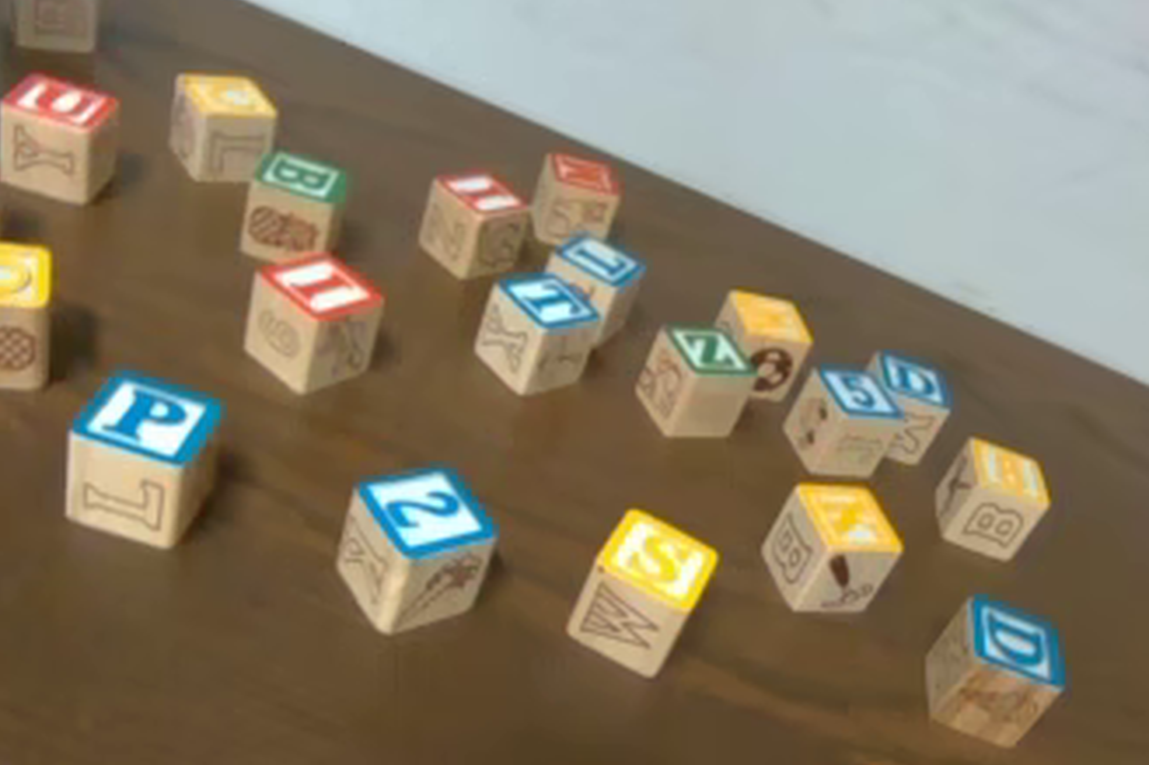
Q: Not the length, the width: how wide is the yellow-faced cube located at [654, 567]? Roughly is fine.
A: Around 3 centimeters
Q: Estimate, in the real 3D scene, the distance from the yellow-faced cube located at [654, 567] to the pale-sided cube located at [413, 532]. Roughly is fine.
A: Around 7 centimeters
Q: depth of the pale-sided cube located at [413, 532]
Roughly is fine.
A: Around 30 centimeters
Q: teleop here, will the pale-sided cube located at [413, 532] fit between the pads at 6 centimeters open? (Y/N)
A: Y
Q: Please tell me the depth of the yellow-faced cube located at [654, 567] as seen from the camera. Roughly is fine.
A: Around 32 centimeters
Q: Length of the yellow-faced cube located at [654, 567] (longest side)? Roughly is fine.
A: Around 4 centimeters
